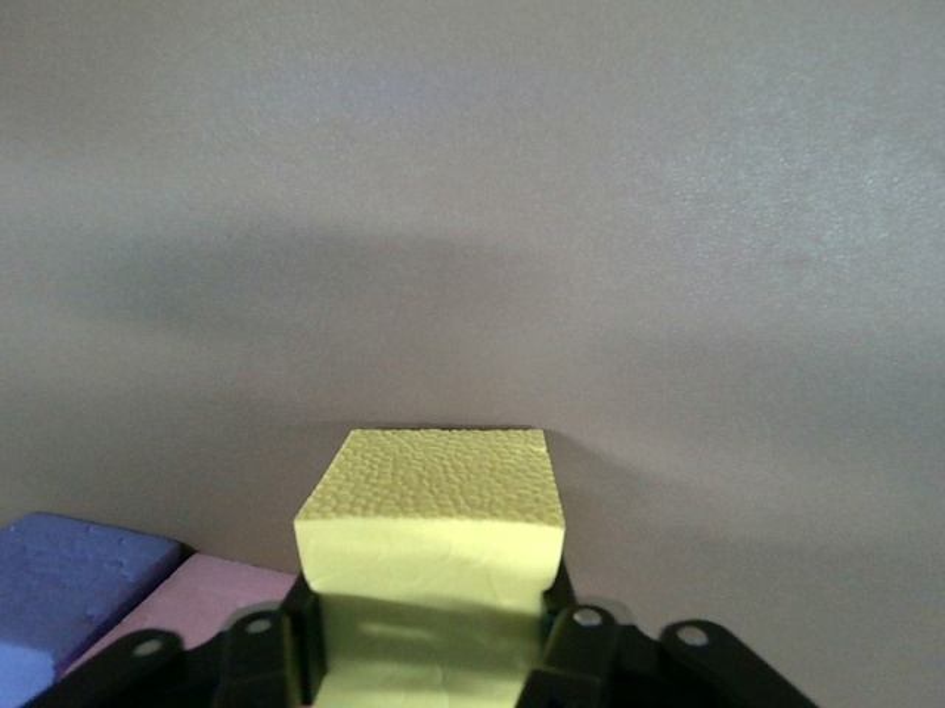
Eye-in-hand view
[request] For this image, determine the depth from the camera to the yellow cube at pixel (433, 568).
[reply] ~5.0 inches
